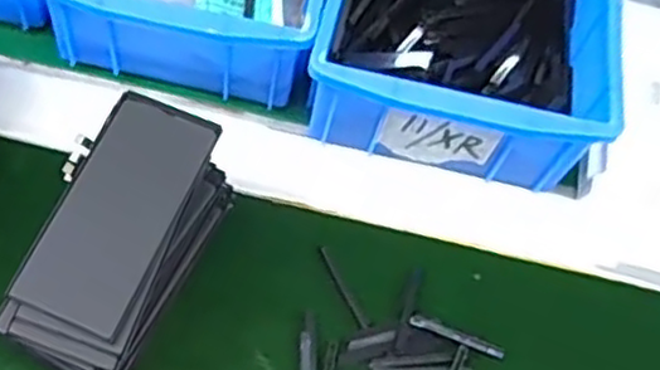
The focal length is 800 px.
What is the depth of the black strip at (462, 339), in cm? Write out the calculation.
Endpoints: (409, 317), (504, 355)
Real span ≈ 4.4 cm
Apparent span = sqrt((504 - 409)^2 + (355 - 317)^2) = 102 px
Depth = focal length * real span / apparent span = 800 * 4.4 / 102 = 34.5 cm
